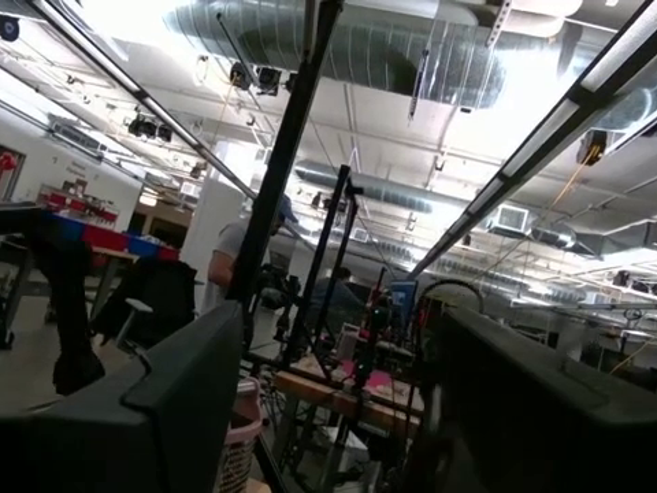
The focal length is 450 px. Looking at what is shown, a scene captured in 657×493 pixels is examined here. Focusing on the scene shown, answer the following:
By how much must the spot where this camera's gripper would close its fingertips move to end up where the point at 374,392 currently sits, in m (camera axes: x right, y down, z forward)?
(0.209, 0.666, 2.002)

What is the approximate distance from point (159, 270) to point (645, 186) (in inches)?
172.05

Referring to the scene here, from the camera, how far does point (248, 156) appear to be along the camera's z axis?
581.3cm

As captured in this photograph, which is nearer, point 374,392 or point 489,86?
point 374,392

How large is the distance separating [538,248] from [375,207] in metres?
2.10

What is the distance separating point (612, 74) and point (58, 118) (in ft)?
18.98

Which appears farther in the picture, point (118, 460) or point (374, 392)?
point (374, 392)

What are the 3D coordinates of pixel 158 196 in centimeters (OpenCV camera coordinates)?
(-226.5, -66.5, 577.3)

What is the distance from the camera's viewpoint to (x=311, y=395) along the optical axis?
189.4 centimetres

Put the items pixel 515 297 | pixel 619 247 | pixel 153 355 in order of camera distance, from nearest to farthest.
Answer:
pixel 153 355 < pixel 619 247 < pixel 515 297

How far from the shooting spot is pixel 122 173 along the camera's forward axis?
5.74 meters

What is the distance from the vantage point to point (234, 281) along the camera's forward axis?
784mm

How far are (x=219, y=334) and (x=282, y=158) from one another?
724mm

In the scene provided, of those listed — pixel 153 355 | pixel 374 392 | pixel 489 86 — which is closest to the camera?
pixel 153 355

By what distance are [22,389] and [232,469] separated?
313.8cm

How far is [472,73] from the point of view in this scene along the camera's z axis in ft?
8.32

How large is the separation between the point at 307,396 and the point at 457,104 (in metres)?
1.97

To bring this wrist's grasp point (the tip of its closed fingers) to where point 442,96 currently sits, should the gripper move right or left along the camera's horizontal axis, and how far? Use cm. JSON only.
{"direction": "right", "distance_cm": 69.1}

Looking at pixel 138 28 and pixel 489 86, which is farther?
pixel 138 28

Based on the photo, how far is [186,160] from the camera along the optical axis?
229.72 inches

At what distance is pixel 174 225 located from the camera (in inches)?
224.36

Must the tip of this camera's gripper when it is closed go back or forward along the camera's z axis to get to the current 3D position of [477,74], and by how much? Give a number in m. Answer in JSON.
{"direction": "forward", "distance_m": 2.428}

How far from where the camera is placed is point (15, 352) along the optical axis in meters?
3.56

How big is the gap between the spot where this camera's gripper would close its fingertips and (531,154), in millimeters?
2854

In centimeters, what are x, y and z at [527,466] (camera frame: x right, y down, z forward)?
(3.2, 3.5, 7.3)

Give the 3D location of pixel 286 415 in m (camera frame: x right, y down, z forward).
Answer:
(-0.186, 0.742, 1.950)

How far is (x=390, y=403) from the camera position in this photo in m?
2.04
